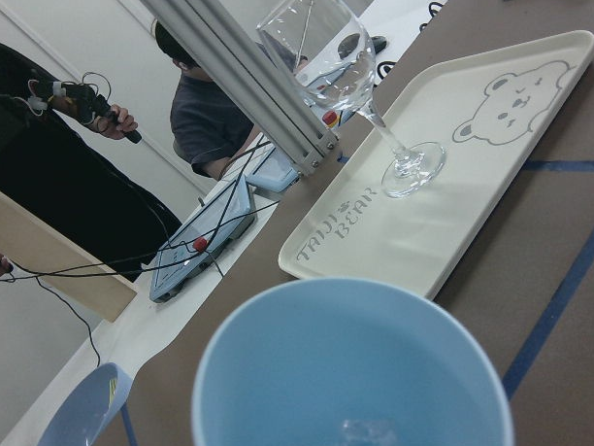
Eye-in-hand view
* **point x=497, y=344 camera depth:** 27 cm
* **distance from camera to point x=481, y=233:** 33 cm
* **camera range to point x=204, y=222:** 103 cm
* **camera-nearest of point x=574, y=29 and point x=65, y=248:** point x=574, y=29
